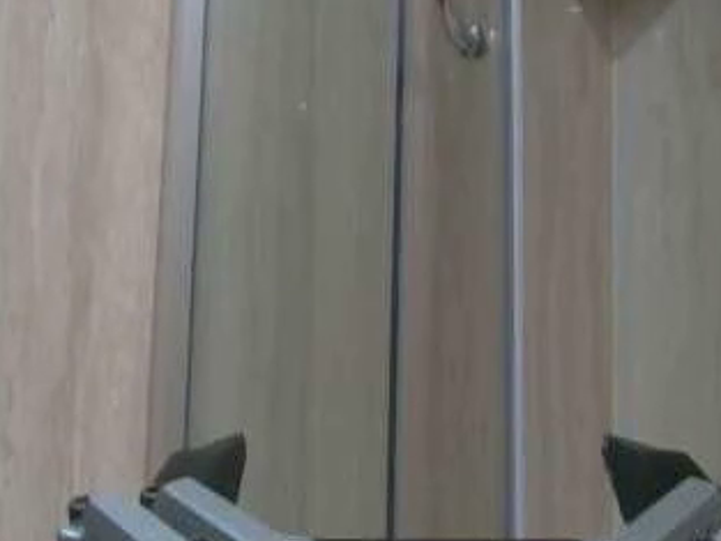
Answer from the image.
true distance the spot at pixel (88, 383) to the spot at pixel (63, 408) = 3 cm.
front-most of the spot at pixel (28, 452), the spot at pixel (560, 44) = The spot at pixel (28, 452).
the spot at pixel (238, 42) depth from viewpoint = 81 cm.
